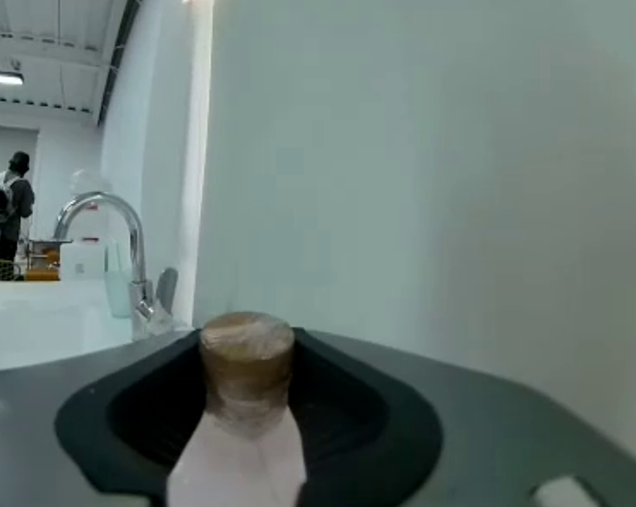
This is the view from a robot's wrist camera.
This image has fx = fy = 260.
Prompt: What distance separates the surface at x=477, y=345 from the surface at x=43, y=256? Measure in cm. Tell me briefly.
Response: The Euclidean distance from the surface at x=477, y=345 to the surface at x=43, y=256 measures 475.0 cm.

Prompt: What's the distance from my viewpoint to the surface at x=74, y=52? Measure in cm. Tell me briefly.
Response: The depth of the surface at x=74, y=52 is 135.7 cm.

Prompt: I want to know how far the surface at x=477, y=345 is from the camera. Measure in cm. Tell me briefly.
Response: Measured from the camera, the surface at x=477, y=345 is 29.0 cm away.

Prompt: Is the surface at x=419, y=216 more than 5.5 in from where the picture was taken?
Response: Yes

